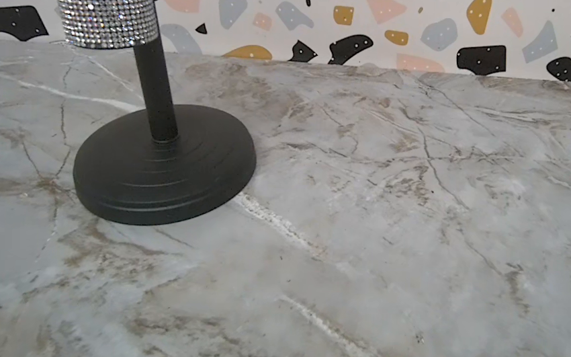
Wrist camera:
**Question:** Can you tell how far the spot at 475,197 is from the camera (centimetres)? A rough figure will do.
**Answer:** 30 centimetres.

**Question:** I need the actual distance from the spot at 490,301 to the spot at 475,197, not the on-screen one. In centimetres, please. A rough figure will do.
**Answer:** 8 centimetres.

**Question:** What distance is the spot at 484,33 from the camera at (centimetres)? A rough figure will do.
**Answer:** 45 centimetres.

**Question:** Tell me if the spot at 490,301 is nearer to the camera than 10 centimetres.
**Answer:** No.

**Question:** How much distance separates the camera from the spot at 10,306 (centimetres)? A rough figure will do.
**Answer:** 26 centimetres.

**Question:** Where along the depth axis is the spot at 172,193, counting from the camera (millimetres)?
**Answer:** 297 millimetres.

